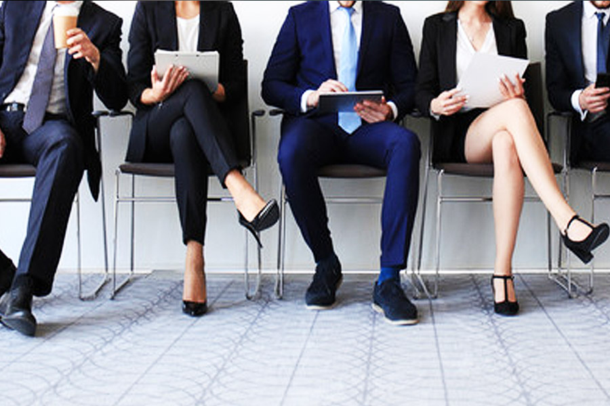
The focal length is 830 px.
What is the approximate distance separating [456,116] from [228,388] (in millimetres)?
1599

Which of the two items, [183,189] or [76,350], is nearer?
[76,350]

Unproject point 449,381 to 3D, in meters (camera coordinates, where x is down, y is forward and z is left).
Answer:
(0.46, 2.12, -0.37)

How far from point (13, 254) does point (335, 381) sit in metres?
2.11

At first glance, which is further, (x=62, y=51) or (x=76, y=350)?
(x=62, y=51)

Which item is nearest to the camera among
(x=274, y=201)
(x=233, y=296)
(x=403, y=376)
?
(x=403, y=376)

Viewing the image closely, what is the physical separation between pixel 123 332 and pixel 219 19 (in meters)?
1.35

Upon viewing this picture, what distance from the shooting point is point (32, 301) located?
292cm

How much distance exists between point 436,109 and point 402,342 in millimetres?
968

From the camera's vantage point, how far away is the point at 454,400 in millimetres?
1971

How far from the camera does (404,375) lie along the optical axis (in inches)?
85.4

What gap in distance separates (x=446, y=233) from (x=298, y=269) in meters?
0.67

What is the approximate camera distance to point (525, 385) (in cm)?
208

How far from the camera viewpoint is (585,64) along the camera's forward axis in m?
3.29

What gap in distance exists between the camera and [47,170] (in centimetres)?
275

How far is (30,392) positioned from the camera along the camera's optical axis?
2059mm

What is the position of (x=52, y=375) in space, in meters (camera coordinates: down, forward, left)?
(0.46, 2.19, 0.67)

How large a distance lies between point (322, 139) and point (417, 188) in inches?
15.9

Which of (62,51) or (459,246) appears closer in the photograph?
(62,51)

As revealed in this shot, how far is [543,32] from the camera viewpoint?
358 cm

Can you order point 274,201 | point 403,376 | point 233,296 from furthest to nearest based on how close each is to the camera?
point 233,296, point 274,201, point 403,376

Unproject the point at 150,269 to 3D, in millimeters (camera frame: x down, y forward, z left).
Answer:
(299, 3709, 690)

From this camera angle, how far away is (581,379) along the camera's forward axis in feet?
6.97
